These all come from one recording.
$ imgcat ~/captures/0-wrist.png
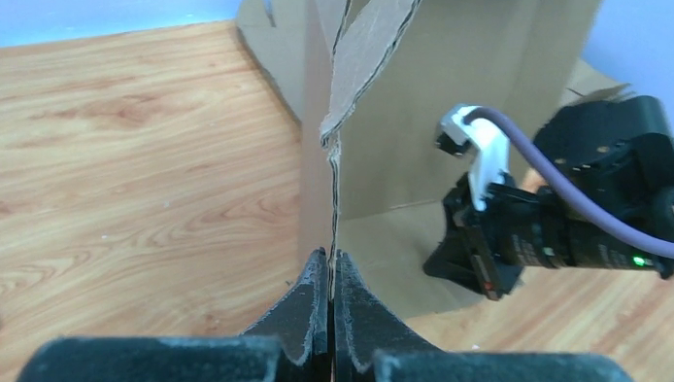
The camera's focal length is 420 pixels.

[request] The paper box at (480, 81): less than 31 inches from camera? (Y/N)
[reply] Y
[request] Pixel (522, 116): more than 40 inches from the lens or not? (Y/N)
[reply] N
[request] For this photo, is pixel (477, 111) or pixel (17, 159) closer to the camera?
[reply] pixel (477, 111)
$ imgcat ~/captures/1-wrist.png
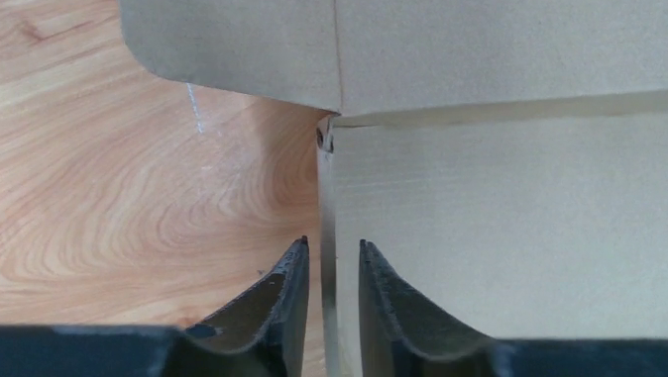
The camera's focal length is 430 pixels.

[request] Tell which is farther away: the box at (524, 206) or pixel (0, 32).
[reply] the box at (524, 206)
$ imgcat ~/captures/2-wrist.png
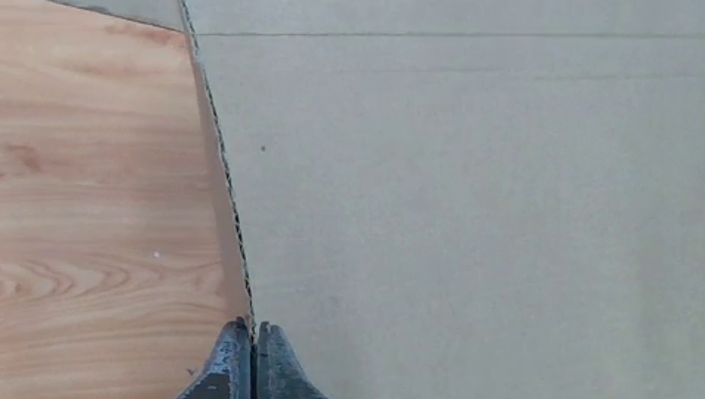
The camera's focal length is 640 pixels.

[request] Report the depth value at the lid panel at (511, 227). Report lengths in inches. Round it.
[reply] 9 inches
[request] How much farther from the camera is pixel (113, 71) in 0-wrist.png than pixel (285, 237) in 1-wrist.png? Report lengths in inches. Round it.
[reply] 13 inches
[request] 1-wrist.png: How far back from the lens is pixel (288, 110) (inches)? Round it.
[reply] 7 inches
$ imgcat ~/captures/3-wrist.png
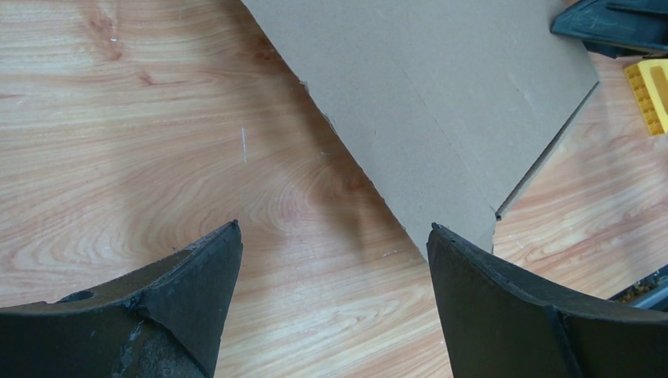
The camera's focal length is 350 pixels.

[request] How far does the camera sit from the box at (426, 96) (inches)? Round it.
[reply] 8 inches
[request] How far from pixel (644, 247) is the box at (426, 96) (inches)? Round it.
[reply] 16 inches
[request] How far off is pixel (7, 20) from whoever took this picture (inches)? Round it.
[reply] 7 inches
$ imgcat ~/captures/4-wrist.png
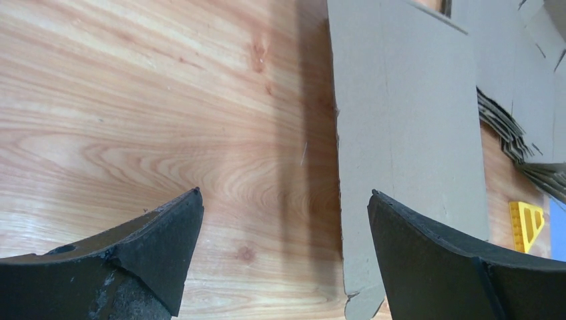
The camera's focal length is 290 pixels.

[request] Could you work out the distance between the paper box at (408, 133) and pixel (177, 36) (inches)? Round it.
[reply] 8 inches
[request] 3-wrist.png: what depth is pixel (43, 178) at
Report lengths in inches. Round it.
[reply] 7 inches
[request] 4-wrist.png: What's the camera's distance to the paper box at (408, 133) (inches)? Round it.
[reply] 10 inches
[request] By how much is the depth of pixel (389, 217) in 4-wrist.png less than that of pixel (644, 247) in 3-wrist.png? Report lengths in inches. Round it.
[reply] 11 inches
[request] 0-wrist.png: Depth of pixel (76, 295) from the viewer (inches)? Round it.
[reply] 14 inches
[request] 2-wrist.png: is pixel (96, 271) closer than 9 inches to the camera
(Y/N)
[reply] N
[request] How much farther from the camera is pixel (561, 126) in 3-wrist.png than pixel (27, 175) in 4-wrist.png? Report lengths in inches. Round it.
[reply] 4 inches
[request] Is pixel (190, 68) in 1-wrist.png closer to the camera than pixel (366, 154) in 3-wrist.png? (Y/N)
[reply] Y
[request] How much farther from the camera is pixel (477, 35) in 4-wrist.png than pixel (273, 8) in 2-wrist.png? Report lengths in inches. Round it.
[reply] 11 inches
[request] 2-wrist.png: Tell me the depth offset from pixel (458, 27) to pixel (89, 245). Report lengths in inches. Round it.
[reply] 4 inches
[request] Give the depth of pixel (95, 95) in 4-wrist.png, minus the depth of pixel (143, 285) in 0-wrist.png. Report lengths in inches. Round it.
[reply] -7 inches
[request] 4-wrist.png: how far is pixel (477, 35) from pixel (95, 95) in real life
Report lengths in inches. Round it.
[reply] 22 inches
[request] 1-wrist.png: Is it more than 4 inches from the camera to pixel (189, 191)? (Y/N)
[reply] Y
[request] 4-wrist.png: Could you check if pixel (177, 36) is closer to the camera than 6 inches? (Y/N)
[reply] N
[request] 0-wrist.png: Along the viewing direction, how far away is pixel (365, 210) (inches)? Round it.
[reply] 18 inches
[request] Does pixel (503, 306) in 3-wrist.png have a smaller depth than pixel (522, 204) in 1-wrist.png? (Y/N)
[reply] Y
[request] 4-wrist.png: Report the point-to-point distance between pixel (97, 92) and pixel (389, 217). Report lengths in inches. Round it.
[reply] 7 inches
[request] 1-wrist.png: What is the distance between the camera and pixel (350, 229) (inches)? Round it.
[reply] 8 inches
